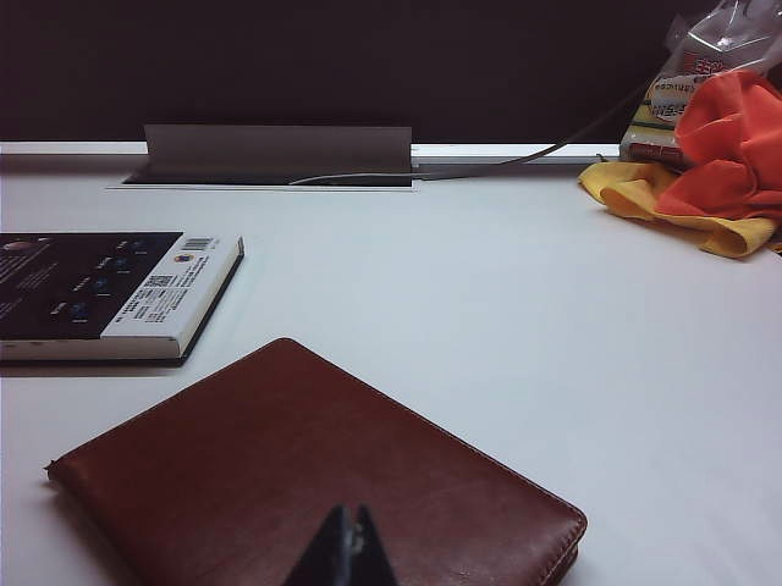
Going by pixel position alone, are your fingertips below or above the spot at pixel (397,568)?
above
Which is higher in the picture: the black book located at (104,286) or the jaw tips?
the black book located at (104,286)
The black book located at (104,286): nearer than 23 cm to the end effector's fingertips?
no
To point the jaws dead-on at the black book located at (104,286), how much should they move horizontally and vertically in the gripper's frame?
226 mm left and 142 mm down
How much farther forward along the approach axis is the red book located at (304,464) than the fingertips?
128 mm
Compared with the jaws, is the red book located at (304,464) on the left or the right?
left
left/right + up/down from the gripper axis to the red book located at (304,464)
40 mm left and 136 mm down
